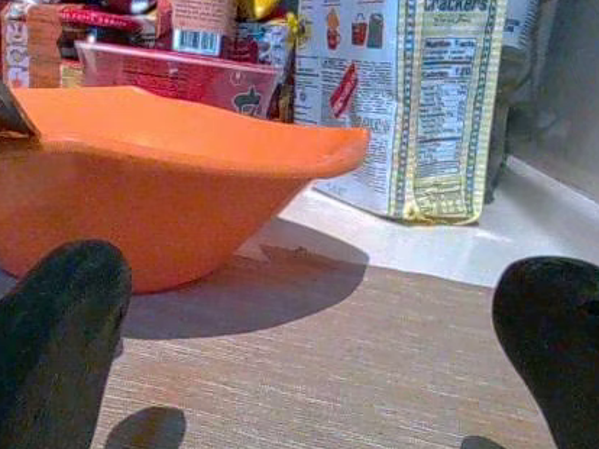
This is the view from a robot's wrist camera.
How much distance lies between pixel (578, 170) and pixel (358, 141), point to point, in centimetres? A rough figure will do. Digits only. 22
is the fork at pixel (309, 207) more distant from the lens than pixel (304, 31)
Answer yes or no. no fork in this image
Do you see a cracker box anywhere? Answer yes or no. yes
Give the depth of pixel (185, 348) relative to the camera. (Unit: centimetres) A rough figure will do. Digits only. 17
